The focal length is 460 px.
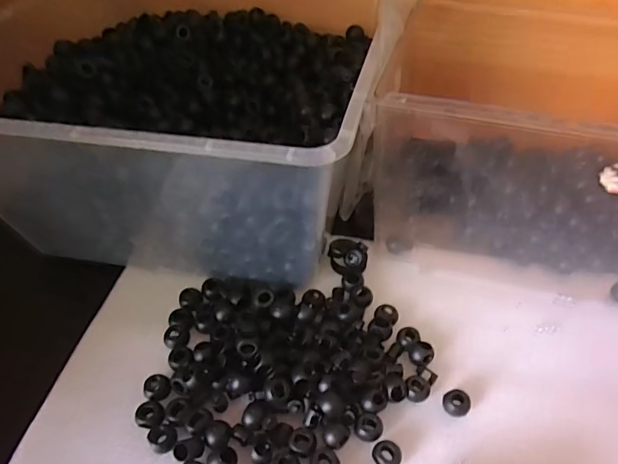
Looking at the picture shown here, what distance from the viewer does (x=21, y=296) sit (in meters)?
0.402

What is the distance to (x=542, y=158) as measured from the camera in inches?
17.51

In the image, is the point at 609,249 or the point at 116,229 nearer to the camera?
the point at 116,229

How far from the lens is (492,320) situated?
1.105 ft

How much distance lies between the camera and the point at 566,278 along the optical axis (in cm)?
35.8

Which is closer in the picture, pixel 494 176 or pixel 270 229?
pixel 270 229

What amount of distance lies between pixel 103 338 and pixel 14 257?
0.114m

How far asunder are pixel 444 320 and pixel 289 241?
0.439 ft

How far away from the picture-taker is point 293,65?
0.459 metres

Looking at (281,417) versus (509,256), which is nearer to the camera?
(281,417)

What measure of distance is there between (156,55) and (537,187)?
0.364m

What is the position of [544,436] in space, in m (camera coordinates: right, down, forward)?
(0.150, 0.130, 0.270)

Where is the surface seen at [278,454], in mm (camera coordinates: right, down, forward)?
(-18, 136, 265)

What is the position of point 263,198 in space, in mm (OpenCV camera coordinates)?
(-27, -19, 283)

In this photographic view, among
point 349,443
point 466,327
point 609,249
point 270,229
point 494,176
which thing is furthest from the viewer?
point 494,176

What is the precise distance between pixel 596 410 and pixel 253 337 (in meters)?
0.232

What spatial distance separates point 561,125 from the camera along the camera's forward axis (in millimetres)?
255

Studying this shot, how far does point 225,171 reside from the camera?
0.269 metres

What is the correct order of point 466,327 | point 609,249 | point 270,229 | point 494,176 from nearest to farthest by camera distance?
point 270,229 → point 466,327 → point 609,249 → point 494,176

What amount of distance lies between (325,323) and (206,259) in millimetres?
100

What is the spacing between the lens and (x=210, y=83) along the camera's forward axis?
1.473ft

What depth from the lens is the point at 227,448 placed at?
271 millimetres

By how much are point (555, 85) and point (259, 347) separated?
39.0 cm
